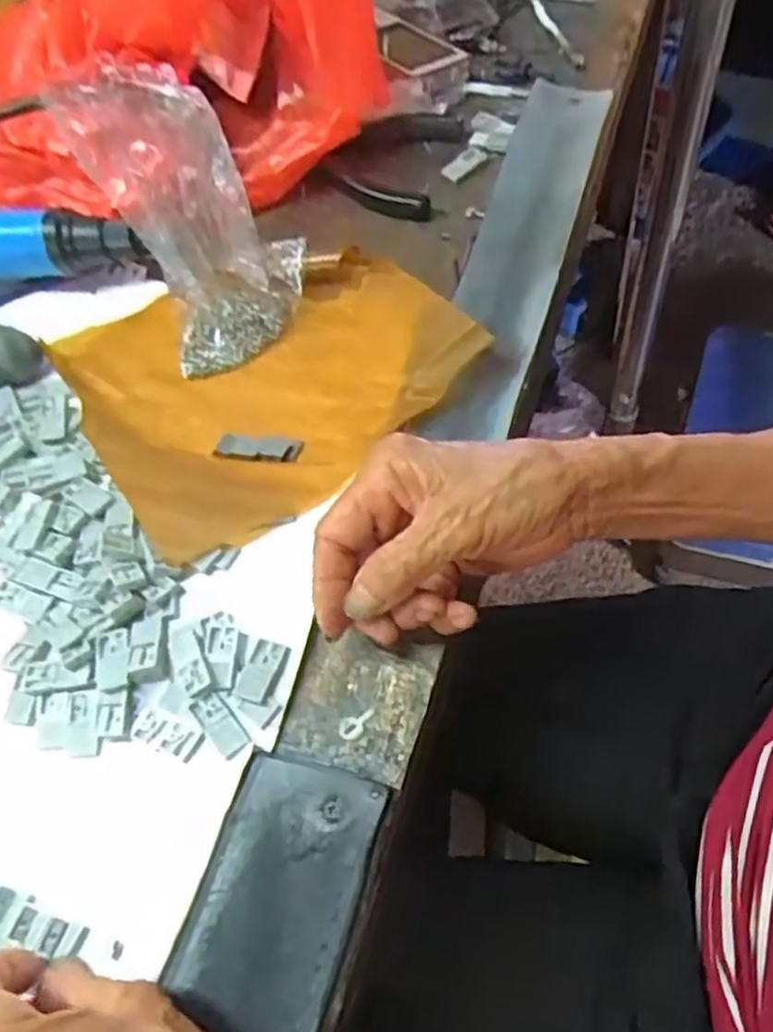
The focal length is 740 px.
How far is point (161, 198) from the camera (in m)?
0.37
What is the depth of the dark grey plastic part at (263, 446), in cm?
37.6
